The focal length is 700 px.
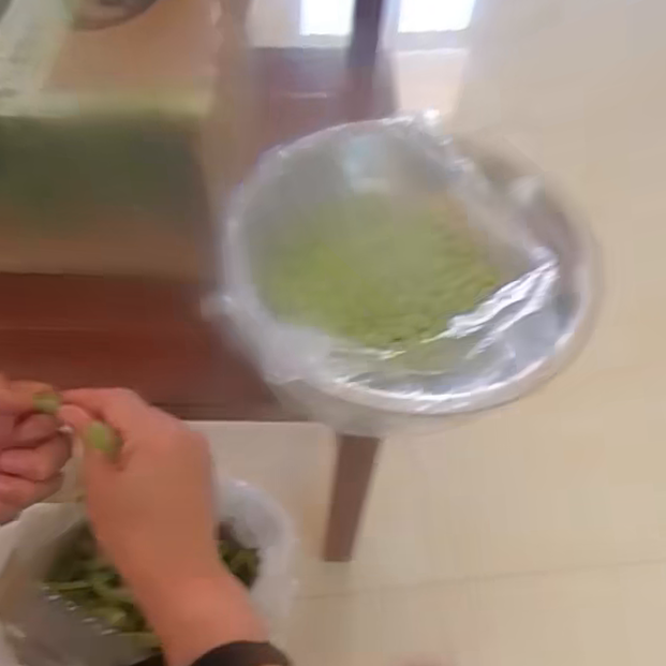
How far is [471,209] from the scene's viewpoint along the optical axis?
51.1cm

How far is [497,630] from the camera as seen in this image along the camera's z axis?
0.772 metres

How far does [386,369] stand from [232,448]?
0.567 metres

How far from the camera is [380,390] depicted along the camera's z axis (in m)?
0.425

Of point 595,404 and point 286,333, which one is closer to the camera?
point 286,333

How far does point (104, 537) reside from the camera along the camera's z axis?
1.131ft

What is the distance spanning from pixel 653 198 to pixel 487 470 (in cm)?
67.5

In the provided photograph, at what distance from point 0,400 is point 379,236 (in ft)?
0.895

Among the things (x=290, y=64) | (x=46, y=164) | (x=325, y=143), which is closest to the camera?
(x=46, y=164)

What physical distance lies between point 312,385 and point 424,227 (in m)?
0.150

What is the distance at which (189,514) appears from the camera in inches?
13.20

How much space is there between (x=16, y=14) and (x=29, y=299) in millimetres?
207

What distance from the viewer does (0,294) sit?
507 mm

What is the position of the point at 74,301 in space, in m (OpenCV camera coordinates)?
(-0.188, -0.021, 0.508)

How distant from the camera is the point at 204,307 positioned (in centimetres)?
44.8

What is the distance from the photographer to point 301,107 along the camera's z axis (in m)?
0.706

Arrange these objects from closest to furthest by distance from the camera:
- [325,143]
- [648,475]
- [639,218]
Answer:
[325,143], [648,475], [639,218]

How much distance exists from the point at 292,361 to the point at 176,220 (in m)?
0.146

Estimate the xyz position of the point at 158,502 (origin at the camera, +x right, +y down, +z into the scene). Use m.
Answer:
(-0.088, 0.086, 0.340)

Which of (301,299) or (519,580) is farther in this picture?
(519,580)

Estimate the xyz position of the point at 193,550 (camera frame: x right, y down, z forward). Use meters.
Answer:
(-0.069, 0.108, 0.330)

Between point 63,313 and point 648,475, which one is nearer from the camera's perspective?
point 63,313

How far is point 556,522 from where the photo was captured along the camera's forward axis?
89.7cm
